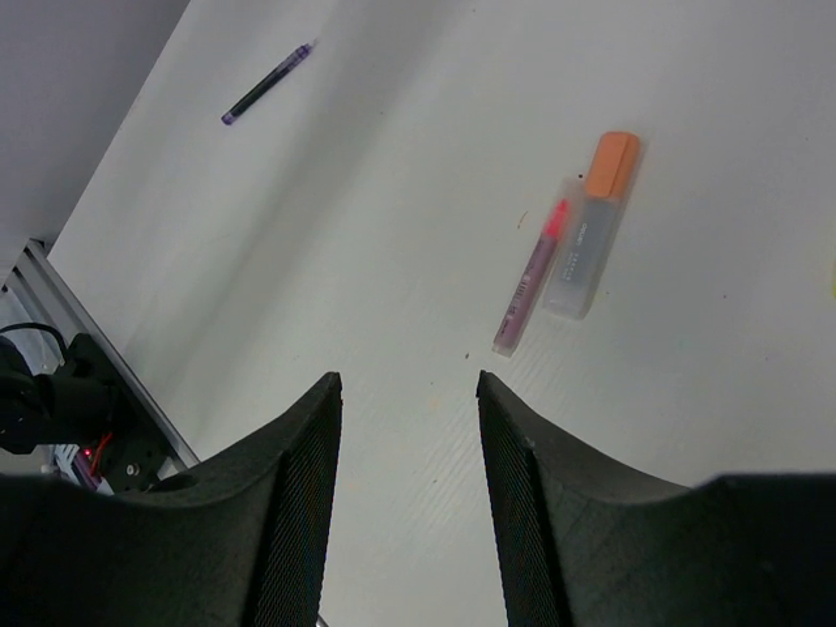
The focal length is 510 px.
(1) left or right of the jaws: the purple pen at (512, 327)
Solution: right
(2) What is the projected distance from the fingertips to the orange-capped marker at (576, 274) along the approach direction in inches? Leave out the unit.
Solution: 5.2
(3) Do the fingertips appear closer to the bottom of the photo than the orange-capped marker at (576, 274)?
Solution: yes
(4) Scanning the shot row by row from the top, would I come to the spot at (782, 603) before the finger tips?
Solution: no
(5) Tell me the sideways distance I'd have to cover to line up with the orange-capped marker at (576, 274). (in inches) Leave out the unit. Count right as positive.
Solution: 3.9
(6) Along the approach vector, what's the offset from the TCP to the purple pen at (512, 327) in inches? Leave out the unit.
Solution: 4.7
